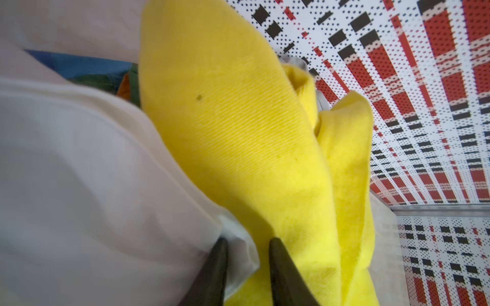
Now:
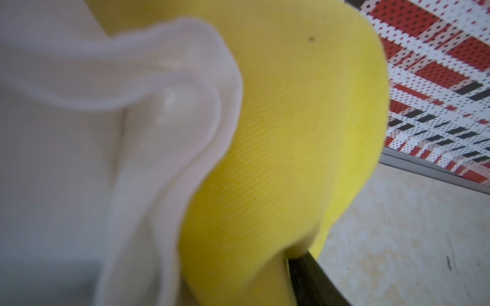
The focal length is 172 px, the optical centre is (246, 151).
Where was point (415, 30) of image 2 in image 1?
[383, 73]
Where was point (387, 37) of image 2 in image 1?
[368, 70]
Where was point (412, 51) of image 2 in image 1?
[376, 86]
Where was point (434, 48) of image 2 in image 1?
[386, 88]
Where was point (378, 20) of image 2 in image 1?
[369, 57]
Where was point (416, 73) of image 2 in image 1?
[372, 101]
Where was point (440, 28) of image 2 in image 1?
[393, 78]
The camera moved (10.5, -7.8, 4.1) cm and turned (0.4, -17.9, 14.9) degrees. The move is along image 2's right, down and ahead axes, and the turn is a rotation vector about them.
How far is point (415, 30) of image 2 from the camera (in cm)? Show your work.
In image 1: (383, 73)
Lens distortion: small, but non-square pixels can throw off triangulation
Depth by eye ~ 18.6 cm
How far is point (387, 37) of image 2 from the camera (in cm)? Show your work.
In image 1: (368, 70)
Lens distortion: small, but non-square pixels can throw off triangulation
Depth by eye ~ 19.7 cm
